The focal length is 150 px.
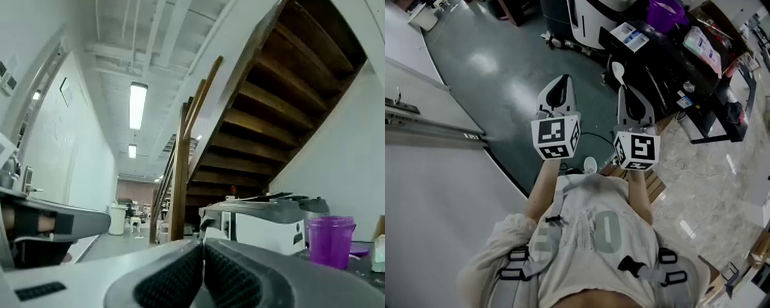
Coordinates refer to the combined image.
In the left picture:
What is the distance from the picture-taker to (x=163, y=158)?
14.575 feet

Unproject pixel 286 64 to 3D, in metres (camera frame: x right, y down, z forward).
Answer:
(0.816, -0.810, 1.139)

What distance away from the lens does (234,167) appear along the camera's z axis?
1.805 metres

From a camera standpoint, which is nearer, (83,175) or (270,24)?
(270,24)

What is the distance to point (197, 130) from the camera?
200.3cm

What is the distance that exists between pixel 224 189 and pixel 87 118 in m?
2.162

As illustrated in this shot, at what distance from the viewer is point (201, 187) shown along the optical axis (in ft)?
6.740

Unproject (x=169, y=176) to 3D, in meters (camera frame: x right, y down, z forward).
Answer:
(-0.372, 0.359, 2.450)

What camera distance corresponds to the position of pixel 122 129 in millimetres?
3382

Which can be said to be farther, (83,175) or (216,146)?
(83,175)

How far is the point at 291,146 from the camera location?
1.764m

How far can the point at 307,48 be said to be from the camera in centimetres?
101.8

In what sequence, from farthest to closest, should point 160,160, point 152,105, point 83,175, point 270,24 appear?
point 160,160, point 152,105, point 83,175, point 270,24

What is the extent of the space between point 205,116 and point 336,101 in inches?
60.52

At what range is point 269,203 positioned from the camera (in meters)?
0.794

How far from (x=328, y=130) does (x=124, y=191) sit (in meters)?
5.116

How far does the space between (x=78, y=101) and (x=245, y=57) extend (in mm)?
1762

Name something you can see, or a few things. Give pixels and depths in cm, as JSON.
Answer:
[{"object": "wooden staircase", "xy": [226, 144], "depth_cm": 154.9}]
